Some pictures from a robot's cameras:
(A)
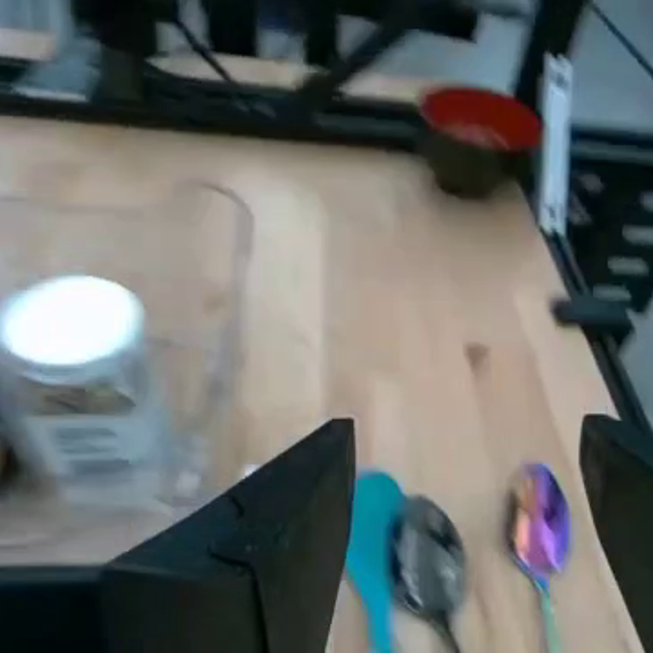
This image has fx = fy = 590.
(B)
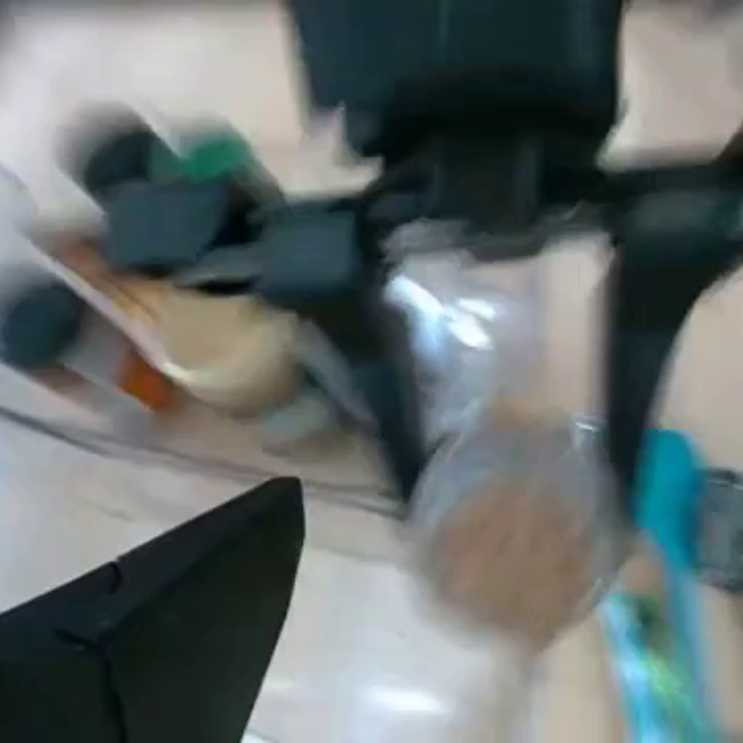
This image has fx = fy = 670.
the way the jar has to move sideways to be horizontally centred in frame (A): right.
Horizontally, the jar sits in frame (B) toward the right.
